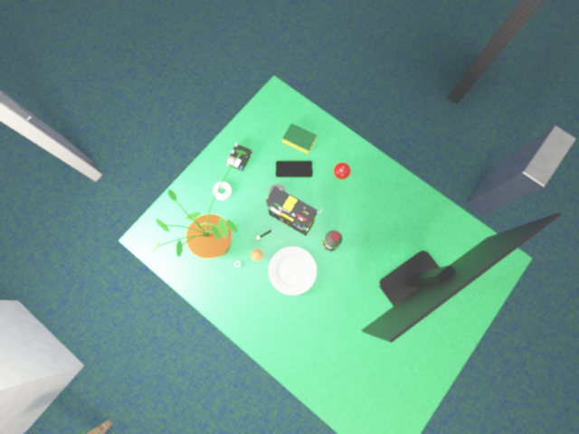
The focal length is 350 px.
Please compute the straight-line distance between the phone at (293, 168) and the box at (290, 211).
1: 2.5 m
2: 1.2 m
3: 0.3 m
4: 0.6 m
3
Work out how far the box at (290, 211) is from the camera's viewpoint.
1: 2.3 m
2: 1.1 m
2
Which is farther out, the sponge at (299, 138) or the bottle at (332, 240)?
1: the sponge
2: the bottle
1
How far away from the viewer does the phone at (293, 168) sit?
1: 1.3 m
2: 3.7 m
3: 1.9 m
4: 2.7 m
1
In the actual world, the sponge at (299, 138) is how far from the bottle at (332, 240)?
1: 0.8 m
2: 1.6 m
3: 0.4 m
4: 0.2 m
3
Check whether the distance from the camera to the point at (4, 278) exceeds 4.4 m.
1: Yes
2: No
2
Using depth, how far is the point at (308, 160) from the point at (403, 321)?
1: 1.0 m
2: 0.7 m
2
Judge whether the point at (403, 321) lies more than 1 m away from the camera.
1: No
2: Yes
1
